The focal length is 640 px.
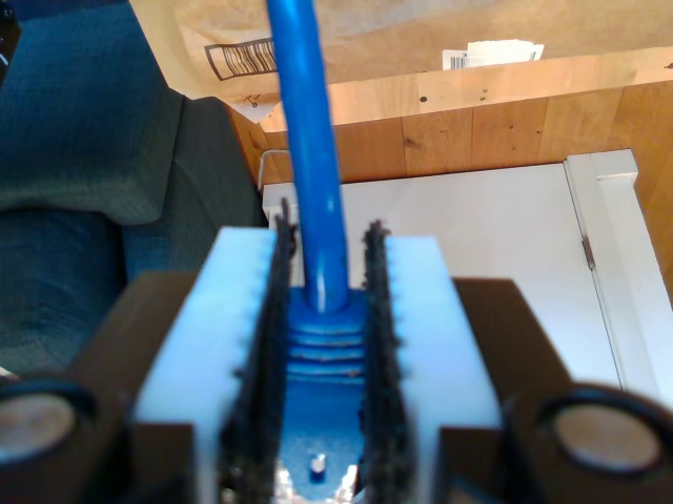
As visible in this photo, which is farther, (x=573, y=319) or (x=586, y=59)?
(x=573, y=319)

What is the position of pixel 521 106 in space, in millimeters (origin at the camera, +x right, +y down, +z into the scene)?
(541, -439, 1970)

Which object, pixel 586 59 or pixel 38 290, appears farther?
pixel 38 290

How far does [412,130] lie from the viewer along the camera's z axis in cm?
206.7

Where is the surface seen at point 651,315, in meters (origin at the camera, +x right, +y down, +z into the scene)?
(0.862, 0.185, 1.812)

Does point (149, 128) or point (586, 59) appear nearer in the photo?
point (586, 59)

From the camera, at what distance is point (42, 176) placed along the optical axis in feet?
3.416

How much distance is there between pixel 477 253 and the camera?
6.609ft

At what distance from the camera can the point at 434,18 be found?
1.506ft

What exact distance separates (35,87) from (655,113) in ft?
5.681

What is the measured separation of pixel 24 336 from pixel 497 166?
5.405 ft

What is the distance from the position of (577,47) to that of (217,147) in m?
1.223

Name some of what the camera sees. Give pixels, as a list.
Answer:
- cord (261, 166)

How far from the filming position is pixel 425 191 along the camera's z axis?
7.160ft

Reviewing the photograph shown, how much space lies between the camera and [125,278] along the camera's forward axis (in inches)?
45.04

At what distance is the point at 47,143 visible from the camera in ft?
3.532

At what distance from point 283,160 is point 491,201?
2.320ft

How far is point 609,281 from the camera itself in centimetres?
188.1
